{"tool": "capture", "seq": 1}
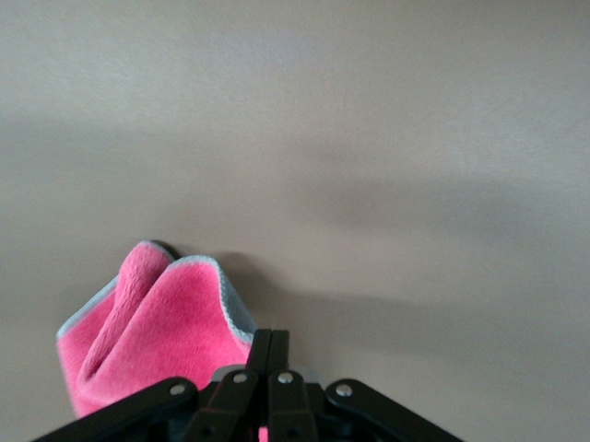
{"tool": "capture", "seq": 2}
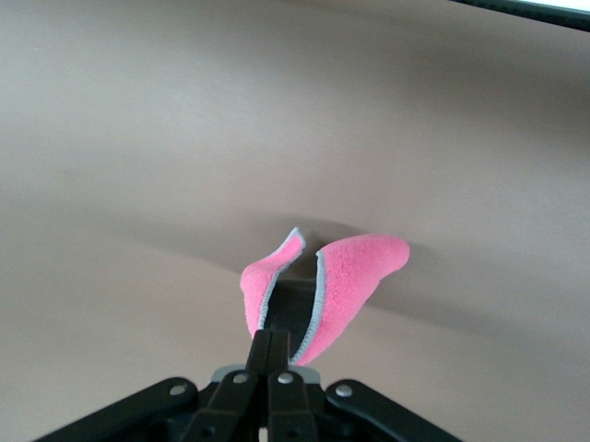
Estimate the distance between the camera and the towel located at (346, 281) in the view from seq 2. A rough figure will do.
~0.31 m
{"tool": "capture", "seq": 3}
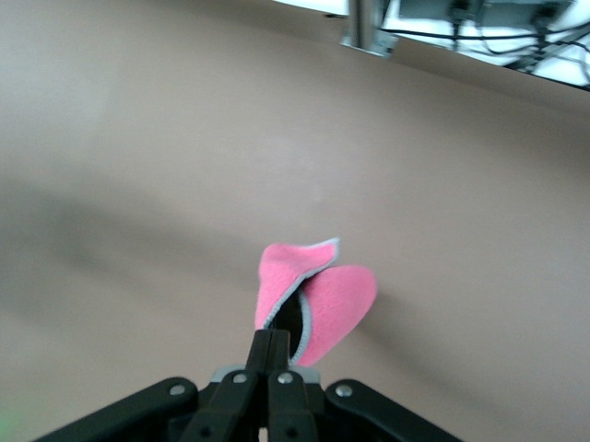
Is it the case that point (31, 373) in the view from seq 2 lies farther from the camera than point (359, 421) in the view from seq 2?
yes
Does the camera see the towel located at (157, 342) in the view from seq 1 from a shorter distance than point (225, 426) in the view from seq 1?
no
